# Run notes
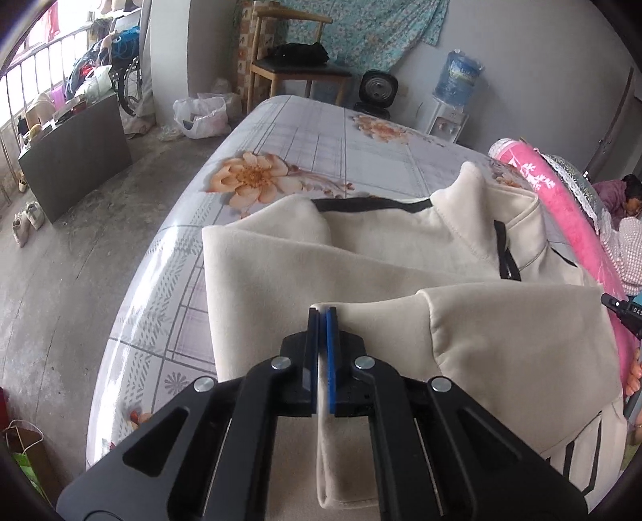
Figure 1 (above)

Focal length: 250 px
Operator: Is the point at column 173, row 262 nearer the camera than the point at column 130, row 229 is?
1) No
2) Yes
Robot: 2)
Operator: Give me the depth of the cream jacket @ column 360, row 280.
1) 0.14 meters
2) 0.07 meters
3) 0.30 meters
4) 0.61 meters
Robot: 1)
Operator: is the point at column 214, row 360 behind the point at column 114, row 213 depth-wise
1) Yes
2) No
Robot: 2)
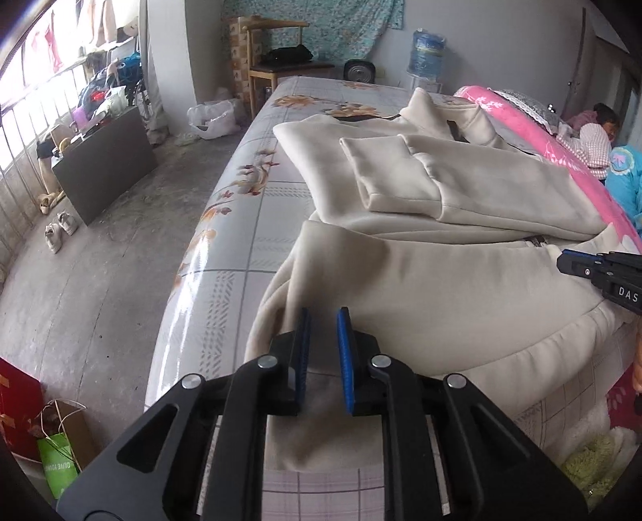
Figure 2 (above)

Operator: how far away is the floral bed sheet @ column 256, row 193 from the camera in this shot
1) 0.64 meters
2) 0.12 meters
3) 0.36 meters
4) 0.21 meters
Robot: 4)
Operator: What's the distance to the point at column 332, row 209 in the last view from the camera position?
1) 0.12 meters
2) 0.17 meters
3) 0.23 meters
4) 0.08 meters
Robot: 2)
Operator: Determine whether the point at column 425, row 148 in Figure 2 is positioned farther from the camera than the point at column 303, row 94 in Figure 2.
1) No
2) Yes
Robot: 1)
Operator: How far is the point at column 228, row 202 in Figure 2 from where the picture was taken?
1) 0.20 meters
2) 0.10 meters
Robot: 1)
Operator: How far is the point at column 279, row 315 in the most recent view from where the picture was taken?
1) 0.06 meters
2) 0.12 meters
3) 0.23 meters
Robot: 2)
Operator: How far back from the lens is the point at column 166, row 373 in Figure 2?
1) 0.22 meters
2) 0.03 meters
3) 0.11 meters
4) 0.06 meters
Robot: 3)
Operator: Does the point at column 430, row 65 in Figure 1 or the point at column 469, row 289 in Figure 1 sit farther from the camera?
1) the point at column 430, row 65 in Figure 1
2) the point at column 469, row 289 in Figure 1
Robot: 1)
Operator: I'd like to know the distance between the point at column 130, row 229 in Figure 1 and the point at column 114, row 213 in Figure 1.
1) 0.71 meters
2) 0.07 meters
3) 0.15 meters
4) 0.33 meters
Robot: 3)
